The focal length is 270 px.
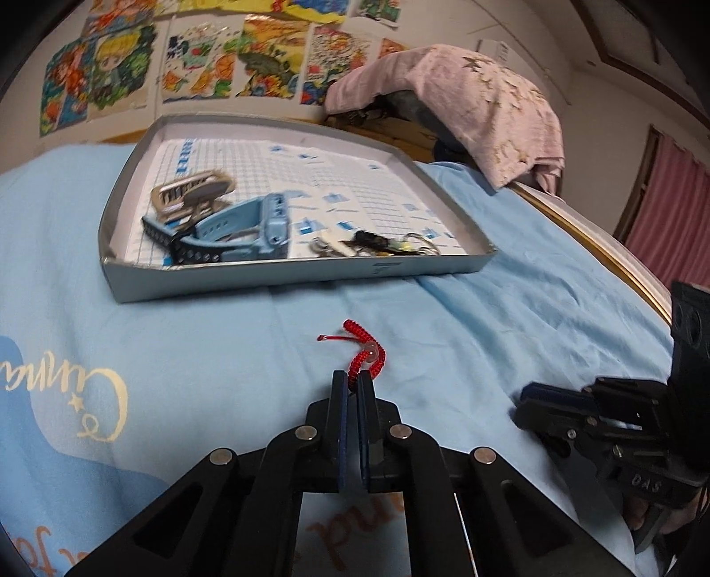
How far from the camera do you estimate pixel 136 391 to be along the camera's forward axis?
0.316 ft

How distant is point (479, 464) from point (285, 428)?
0.272ft

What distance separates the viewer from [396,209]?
0.295 metres

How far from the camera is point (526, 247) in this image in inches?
11.83

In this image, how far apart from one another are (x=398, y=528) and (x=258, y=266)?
147mm

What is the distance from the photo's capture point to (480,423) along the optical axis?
0.130 metres

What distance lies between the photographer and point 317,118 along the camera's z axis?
93.1cm

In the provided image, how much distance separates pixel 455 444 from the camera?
117mm

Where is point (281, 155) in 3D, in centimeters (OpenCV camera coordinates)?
(-8.1, -18.0, 27.6)

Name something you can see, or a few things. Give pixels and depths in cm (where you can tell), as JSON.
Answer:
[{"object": "gold-toned metal band", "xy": [190, 191]}, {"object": "light blue plastic watch", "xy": [266, 227], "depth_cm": 14.3}, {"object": "black studded strap", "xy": [187, 249], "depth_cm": 13.6}]

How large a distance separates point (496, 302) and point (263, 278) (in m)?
0.196

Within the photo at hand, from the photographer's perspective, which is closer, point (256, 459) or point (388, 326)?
point (256, 459)

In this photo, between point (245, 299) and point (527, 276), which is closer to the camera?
point (245, 299)

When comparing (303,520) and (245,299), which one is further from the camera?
(245,299)

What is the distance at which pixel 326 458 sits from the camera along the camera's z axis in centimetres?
7.1

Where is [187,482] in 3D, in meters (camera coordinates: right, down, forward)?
(-0.043, 0.045, 0.051)

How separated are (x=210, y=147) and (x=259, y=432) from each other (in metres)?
0.299

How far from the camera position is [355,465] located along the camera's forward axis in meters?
0.102
